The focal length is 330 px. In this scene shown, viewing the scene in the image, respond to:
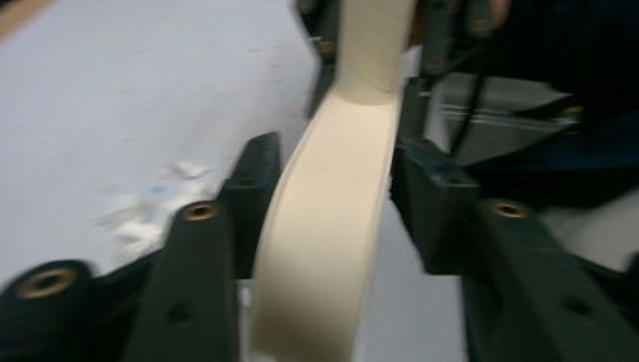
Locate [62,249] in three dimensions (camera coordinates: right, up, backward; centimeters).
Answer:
(-17.9, -4.8, -22.6)

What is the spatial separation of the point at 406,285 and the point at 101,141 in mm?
281

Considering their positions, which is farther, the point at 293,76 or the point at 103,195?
the point at 293,76

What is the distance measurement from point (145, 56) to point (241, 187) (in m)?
0.366

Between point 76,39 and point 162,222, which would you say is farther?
point 76,39

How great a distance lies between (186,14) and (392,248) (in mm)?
402

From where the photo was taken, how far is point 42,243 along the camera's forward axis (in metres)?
0.229

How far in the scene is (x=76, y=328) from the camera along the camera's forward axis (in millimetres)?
54

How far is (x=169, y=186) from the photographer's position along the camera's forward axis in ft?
0.848

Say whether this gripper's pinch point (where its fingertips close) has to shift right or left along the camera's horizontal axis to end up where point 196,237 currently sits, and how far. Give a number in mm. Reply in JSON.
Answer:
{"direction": "left", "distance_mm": 30}

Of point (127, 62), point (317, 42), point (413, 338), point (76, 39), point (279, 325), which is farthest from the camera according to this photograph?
point (76, 39)

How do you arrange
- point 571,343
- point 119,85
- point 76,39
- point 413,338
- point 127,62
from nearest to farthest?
point 571,343 → point 413,338 → point 119,85 → point 127,62 → point 76,39

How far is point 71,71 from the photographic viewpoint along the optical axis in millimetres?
349

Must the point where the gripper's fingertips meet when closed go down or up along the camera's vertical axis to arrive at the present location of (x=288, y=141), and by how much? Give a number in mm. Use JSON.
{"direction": "up", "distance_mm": 31}

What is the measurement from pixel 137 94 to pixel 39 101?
3.68 inches

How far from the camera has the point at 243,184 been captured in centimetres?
8.2

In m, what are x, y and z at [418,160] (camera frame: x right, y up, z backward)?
(0.027, 0.006, -0.091)

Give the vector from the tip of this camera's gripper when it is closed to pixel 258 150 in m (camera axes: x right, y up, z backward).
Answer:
(-0.023, 0.005, 0.008)

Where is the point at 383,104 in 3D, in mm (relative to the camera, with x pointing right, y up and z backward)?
(22, 26, -112)

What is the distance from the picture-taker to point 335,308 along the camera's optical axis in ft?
0.242

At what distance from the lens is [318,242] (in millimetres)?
77

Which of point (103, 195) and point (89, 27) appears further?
point (89, 27)

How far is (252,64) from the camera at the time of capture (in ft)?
1.178

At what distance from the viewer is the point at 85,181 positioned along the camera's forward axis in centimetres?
26.1

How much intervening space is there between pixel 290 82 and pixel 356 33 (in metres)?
0.234

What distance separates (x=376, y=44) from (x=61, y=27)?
1.533 ft

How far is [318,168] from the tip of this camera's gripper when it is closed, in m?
0.019
